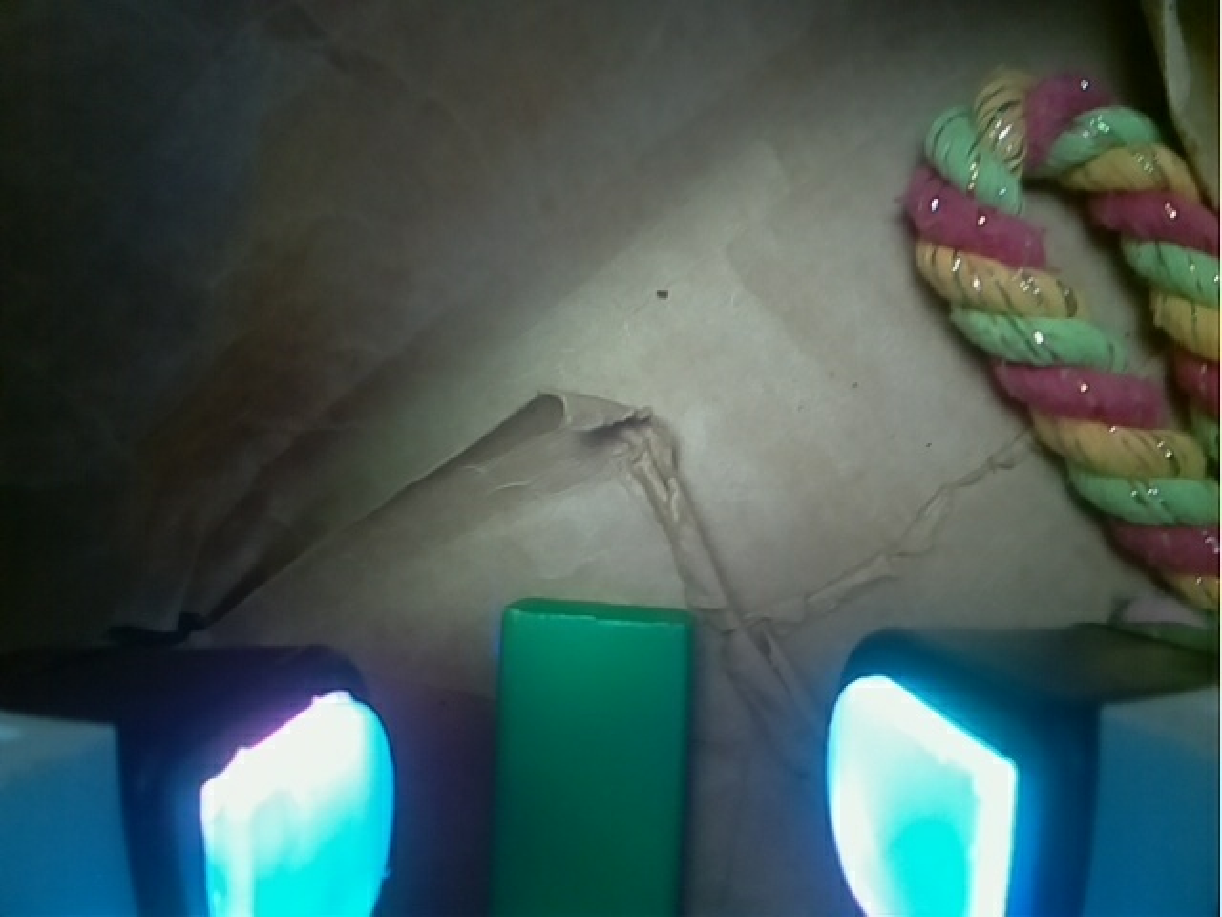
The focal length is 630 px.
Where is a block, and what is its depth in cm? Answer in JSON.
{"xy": [596, 677], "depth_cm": 9.8}
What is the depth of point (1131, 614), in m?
0.100
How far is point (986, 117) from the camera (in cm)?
9.7
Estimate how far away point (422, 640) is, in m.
0.115
